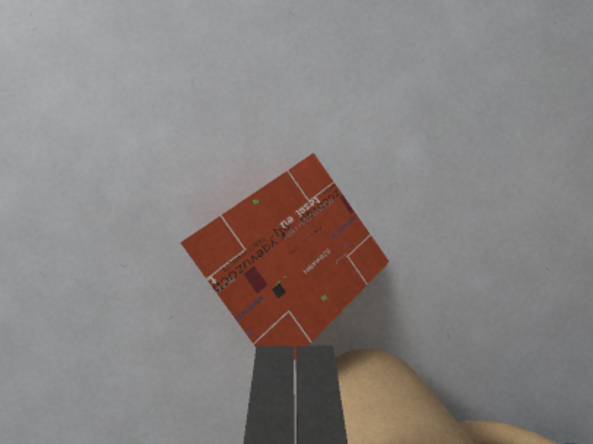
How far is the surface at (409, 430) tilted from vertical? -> 2 deg.
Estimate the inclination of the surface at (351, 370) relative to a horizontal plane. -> 85 deg.
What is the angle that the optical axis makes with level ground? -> 84 deg.
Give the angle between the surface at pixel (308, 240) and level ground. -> 32 deg.
